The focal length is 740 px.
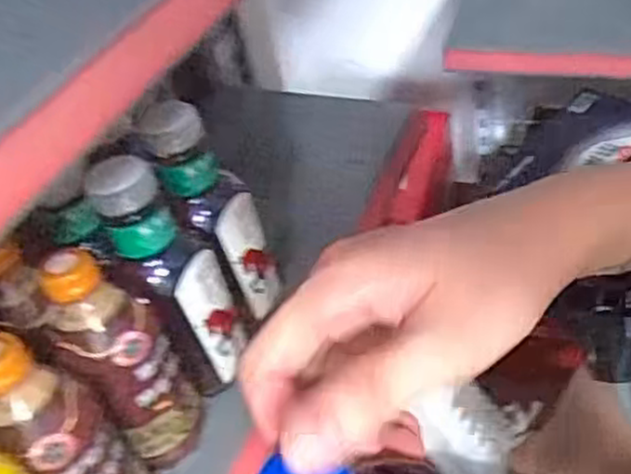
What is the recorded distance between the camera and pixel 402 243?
26.9cm

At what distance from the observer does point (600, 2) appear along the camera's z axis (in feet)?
3.559

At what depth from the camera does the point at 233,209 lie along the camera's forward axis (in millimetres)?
587

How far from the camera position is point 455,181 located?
57.06 inches

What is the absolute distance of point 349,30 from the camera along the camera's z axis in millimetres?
1472

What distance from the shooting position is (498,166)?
1291 mm

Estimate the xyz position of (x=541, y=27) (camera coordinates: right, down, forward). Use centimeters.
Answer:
(36.7, -34.0, 113.6)

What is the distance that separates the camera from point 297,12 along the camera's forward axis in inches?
54.25

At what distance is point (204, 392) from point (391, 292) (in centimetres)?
37.9

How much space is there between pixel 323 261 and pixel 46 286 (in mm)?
254

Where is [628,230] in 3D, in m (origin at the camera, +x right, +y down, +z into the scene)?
(0.122, -0.003, 0.273)

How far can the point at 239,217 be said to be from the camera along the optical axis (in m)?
0.593

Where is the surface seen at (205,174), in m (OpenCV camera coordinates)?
(-0.076, -0.048, 0.563)

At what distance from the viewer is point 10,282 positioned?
51.1 cm
